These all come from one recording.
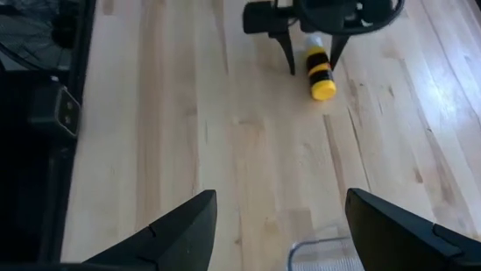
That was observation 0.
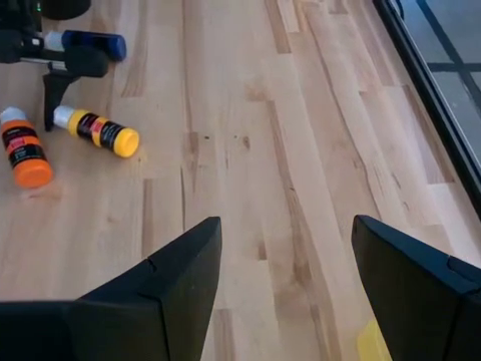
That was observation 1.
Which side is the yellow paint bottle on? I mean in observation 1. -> left
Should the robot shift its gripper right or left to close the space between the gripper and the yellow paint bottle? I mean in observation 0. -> right
